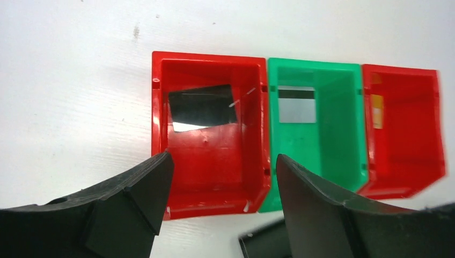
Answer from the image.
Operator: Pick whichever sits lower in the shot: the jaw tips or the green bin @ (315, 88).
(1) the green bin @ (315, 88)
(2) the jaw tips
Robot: (2)
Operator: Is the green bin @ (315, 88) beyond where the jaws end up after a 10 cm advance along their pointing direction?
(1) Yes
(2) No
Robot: (1)
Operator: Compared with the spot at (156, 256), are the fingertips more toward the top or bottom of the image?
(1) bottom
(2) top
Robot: (2)
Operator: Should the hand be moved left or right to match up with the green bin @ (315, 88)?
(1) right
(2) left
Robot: (1)
